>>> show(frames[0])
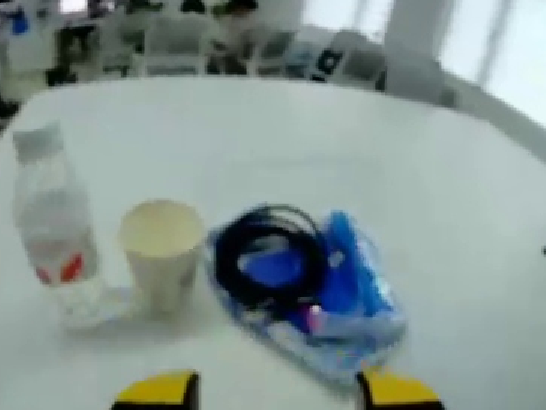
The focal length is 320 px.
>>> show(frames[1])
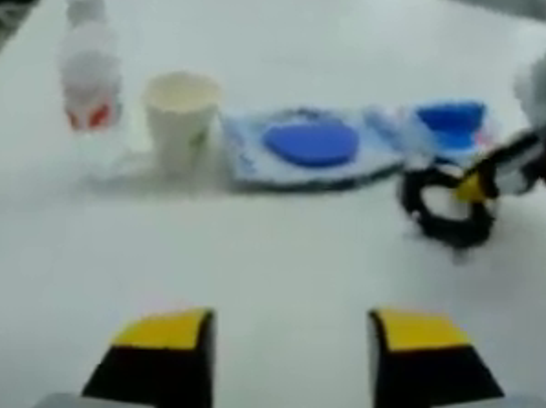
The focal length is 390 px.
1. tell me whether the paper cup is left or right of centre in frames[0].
Left.
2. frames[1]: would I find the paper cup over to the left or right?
Left.
